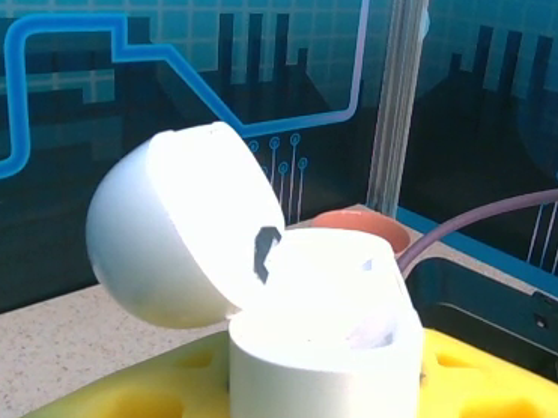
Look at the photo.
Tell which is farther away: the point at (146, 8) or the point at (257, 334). the point at (146, 8)
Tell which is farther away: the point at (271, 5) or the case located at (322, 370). the point at (271, 5)
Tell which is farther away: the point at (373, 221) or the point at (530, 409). the point at (373, 221)
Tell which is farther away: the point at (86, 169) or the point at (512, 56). the point at (512, 56)
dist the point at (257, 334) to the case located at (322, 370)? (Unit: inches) 0.4 inches
